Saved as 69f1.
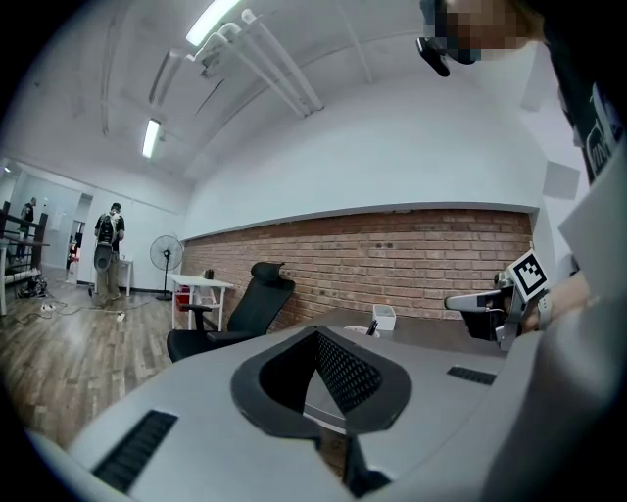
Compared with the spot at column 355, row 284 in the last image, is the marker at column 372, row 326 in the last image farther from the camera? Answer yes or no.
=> no
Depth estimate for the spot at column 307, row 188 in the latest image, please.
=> About 1193 mm from the camera.
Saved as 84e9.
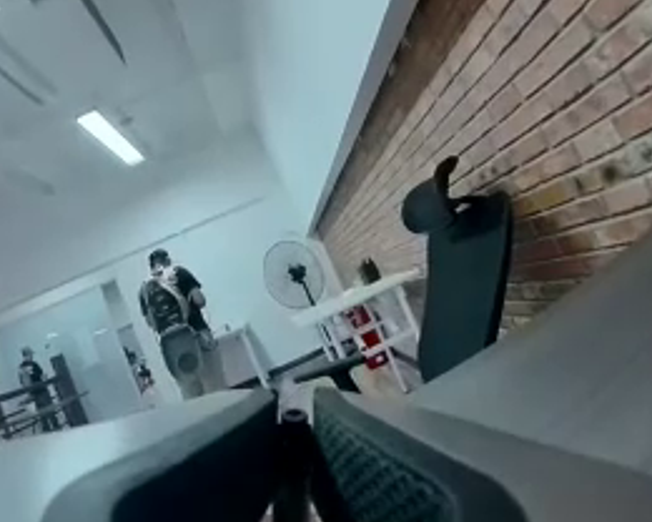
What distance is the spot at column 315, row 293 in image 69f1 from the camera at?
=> That's 1138 mm.
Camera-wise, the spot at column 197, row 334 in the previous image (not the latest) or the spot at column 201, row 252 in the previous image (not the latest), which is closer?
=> Should be the spot at column 197, row 334 in the previous image (not the latest).
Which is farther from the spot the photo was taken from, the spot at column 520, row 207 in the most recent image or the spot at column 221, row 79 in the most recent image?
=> The spot at column 221, row 79 in the most recent image is the farther one.
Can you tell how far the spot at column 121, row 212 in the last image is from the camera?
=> Somewhere near 4739 mm.
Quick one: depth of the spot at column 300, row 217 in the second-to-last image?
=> Maybe 1220 mm.
